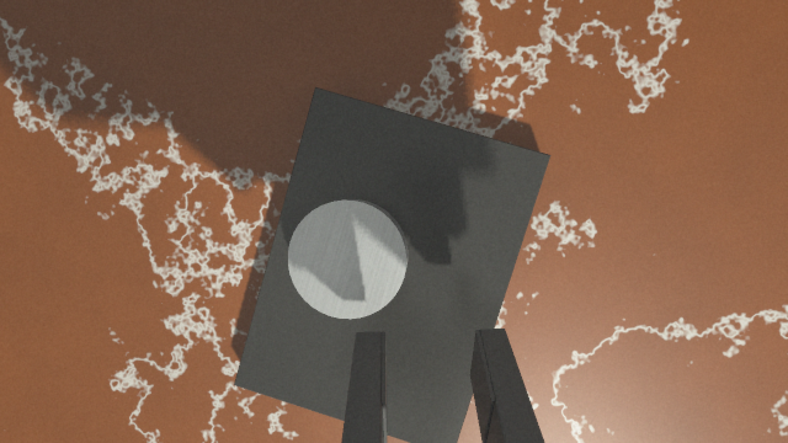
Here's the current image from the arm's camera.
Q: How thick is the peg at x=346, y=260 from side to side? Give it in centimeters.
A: 4 centimeters.
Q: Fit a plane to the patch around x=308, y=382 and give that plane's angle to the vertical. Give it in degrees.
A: 90°.
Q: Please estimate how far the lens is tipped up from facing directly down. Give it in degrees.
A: 6°.
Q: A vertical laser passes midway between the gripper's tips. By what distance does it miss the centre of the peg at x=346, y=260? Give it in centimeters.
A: 4 centimeters.
